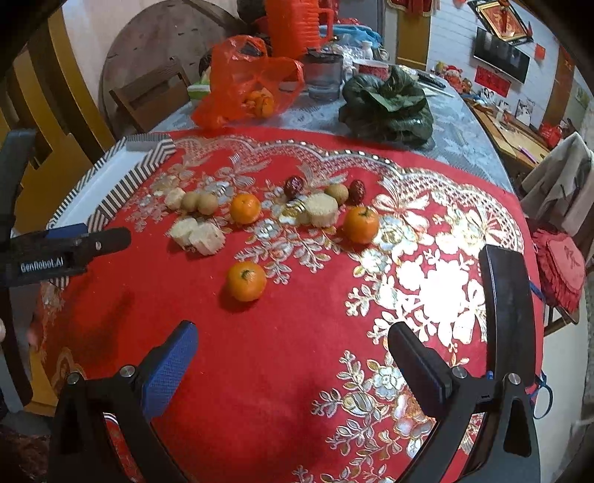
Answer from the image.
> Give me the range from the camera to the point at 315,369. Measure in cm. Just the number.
16.0
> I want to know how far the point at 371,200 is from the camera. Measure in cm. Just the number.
24.0
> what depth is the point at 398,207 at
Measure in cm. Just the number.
23.2
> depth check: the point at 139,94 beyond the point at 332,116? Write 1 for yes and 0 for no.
1
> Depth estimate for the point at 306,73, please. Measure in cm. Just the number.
36.0
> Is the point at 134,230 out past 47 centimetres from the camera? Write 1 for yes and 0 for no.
0
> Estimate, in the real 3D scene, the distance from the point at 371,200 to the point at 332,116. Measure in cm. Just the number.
24.0
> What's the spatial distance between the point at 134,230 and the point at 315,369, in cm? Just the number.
28.3
